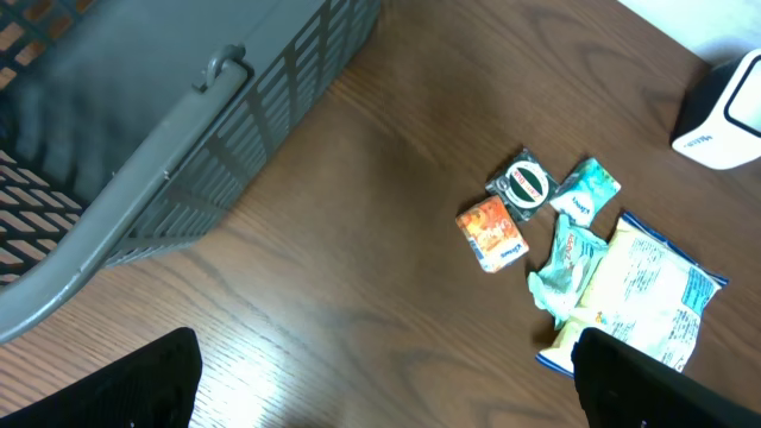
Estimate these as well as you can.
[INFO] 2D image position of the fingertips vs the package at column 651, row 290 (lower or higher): lower
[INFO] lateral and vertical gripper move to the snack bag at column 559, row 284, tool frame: 20.0 cm to the right / 19.2 cm down
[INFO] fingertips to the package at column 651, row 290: 44.2 cm
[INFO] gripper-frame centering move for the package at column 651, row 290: 29.4 cm to the right / 18.8 cm down
